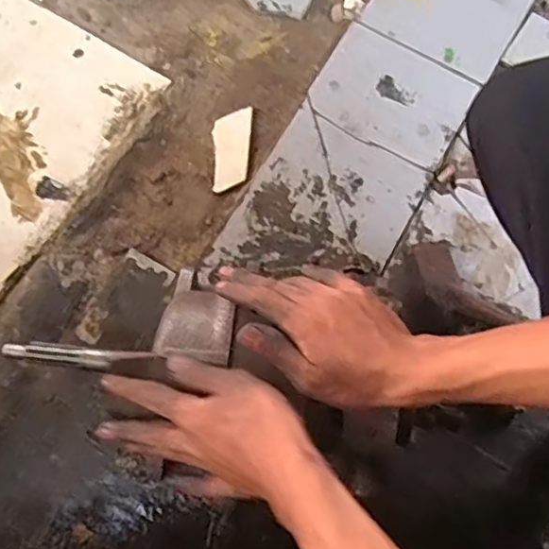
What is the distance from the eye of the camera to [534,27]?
0.772m

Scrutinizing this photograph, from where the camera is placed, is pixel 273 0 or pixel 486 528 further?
pixel 273 0

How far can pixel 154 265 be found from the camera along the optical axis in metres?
0.714

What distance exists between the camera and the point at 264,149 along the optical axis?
746 millimetres

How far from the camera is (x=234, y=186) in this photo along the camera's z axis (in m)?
0.738

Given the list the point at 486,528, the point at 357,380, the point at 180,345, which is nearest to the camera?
the point at 357,380

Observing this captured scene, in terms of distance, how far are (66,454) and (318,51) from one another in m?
0.574

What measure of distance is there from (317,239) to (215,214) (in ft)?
0.418

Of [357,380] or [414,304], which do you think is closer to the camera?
[357,380]

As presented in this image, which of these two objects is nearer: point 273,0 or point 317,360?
point 317,360

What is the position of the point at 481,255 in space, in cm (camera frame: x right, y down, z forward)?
(24.5, -2.3, 70.7)

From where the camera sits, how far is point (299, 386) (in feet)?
1.428

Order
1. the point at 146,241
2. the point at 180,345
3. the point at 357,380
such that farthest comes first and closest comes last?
the point at 146,241
the point at 180,345
the point at 357,380

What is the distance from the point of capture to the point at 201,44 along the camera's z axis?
2.617 feet

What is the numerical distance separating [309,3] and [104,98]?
0.996ft

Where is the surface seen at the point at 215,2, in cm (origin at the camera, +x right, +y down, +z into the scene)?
(-8.0, -37.3, 80.8)

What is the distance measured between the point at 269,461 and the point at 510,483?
36.8cm

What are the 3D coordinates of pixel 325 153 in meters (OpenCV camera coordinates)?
(0.063, -0.150, 0.740)

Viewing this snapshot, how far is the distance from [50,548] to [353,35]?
2.271 ft

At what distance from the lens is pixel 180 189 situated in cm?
75.5

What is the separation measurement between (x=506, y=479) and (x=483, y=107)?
1.343 ft

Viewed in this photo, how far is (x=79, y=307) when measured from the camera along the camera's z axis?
2.313 feet

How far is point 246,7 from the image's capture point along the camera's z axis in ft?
2.630
